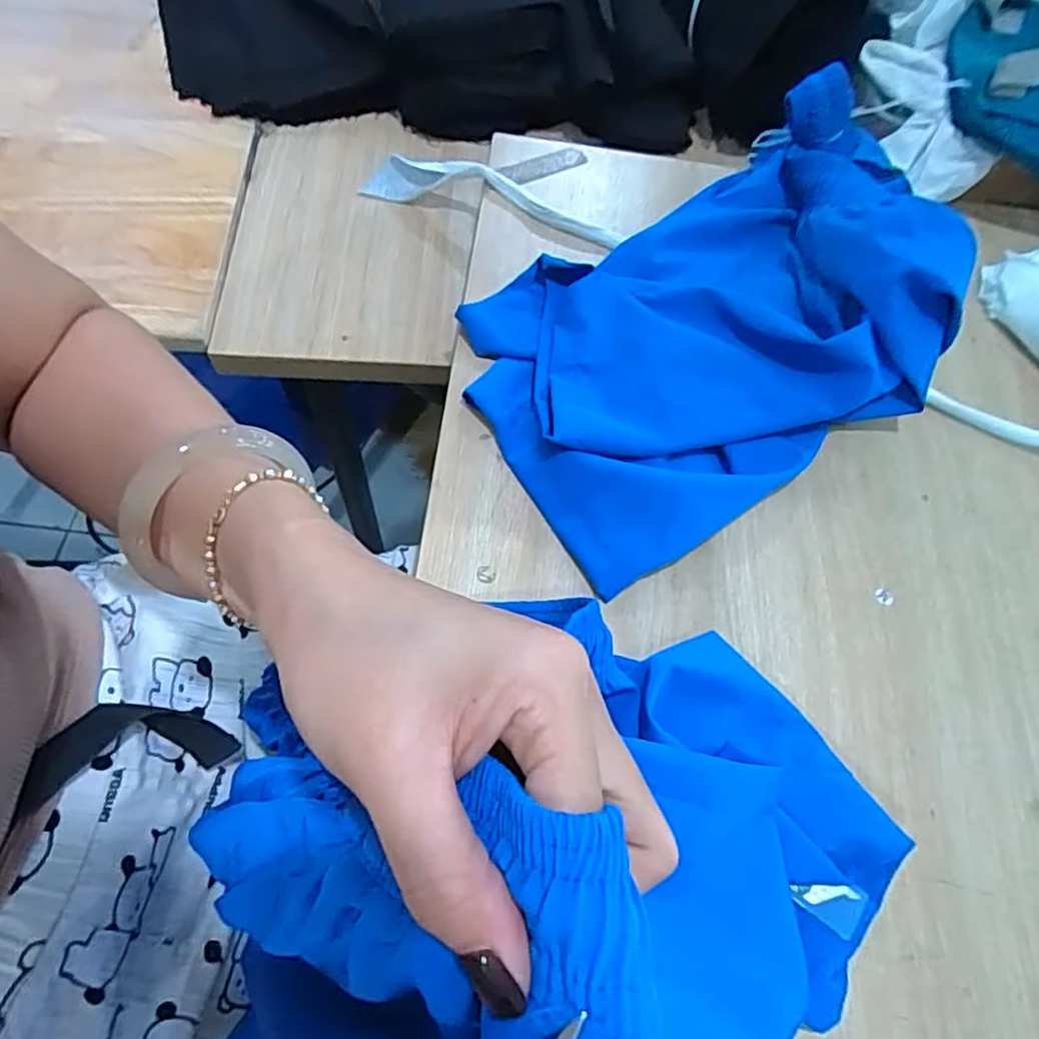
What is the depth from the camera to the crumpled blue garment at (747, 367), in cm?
46.9
